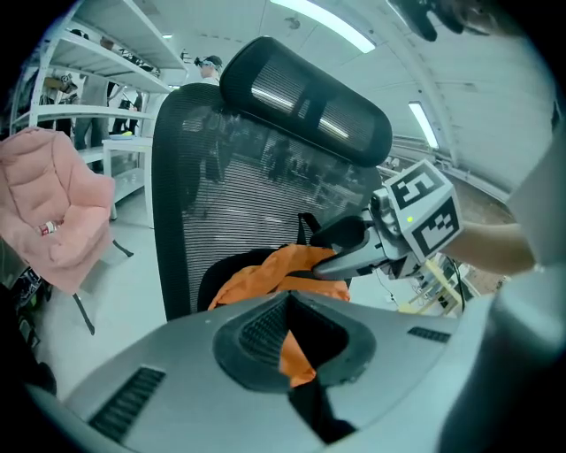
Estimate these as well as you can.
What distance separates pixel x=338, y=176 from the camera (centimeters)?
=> 30.5 centimeters
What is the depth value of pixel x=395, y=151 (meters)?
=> 3.042 meters
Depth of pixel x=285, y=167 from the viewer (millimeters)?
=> 253 millimeters
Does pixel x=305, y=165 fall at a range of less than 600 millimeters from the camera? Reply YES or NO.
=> YES
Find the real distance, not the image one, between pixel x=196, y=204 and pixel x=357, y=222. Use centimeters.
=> 25.3 centimeters
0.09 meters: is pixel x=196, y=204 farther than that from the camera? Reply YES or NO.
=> YES
